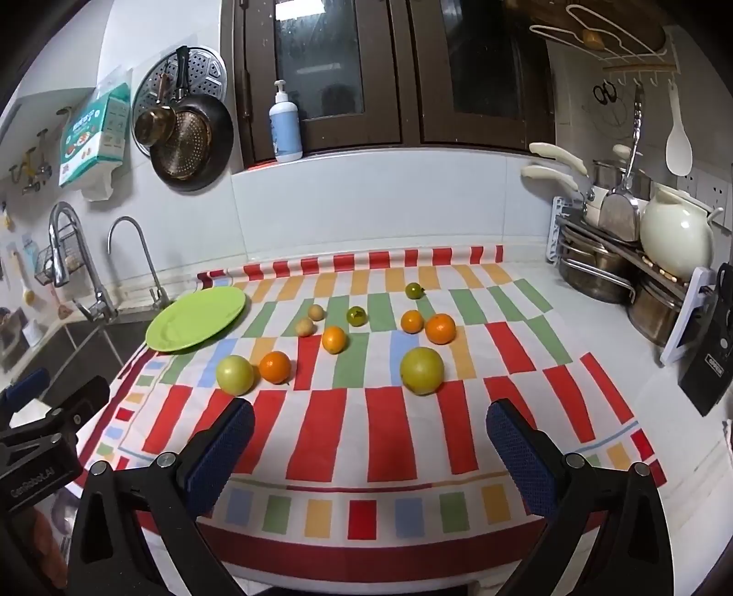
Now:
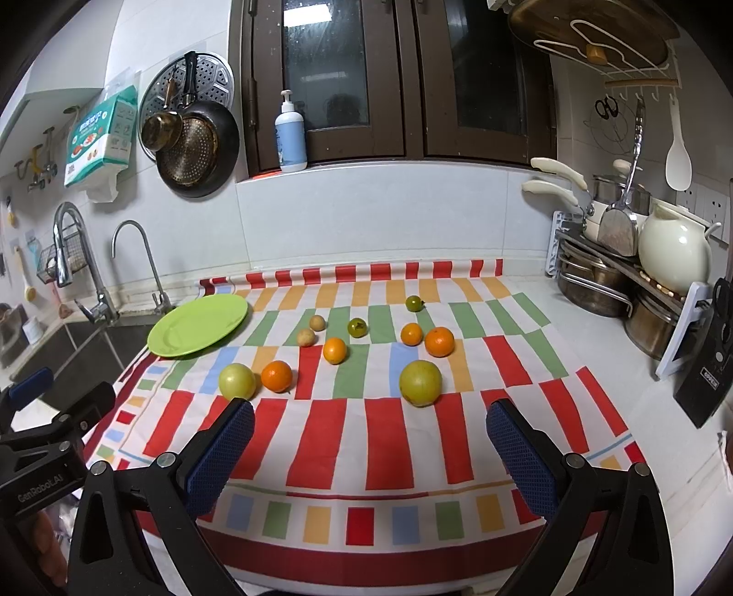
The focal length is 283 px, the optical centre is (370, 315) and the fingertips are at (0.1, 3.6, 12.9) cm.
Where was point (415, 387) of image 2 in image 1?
[417, 374]
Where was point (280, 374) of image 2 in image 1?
[278, 365]
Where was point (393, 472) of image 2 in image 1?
[395, 463]
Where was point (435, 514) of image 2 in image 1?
[440, 505]
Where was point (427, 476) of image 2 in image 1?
[430, 466]
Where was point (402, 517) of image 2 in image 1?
[405, 509]
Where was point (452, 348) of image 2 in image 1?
[454, 335]
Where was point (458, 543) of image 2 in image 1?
[463, 535]
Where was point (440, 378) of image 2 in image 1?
[442, 365]
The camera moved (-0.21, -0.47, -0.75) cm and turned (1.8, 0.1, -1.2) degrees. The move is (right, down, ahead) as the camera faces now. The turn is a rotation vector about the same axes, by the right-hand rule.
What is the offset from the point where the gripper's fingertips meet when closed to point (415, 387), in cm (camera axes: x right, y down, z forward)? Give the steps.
Match in image 1: (417, 374)
Lens distortion: small
Corrected for the turn = (417, 374) rotated by (-1.8, -0.1, 1.2) degrees = (415, 384)
Shift in y = 384 - 387 = -3 px, too small to triangulate
Estimated depth ≈ 29.2 cm
Right of the camera ≈ 4.8 cm
Down from the camera ≈ 7.6 cm
From the fingertips = (right, down, depth) - fingertips = (4.8, 7.6, 29.2) - (0.1, 3.6, 12.9) = (4.7, 4.0, 16.3) cm
Between the fingers? no
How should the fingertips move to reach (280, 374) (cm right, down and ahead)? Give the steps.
Match in image 1: (278, 365)
Lens distortion: small
Corrected for the turn = (278, 365) rotated by (-1.8, -0.1, 1.2) degrees = (276, 372)
Shift in x = 276 - 280 = -4 px, too small to triangulate
Estimated depth ≈ 32.4 cm
Right of the camera ≈ -10.9 cm
Down from the camera ≈ 7.1 cm
From the fingertips = (right, down, depth) - fingertips = (-10.9, 7.1, 32.4) - (0.1, 3.6, 12.9) = (-11.0, 3.5, 19.5) cm
Between the fingers? no
